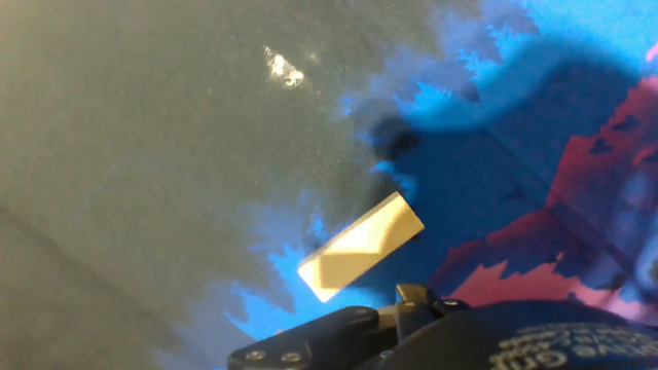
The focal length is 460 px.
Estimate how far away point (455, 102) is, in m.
0.27
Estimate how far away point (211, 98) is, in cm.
26.8
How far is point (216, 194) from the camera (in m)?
0.28
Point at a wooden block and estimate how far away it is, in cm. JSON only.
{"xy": [389, 225], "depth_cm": 28.1}
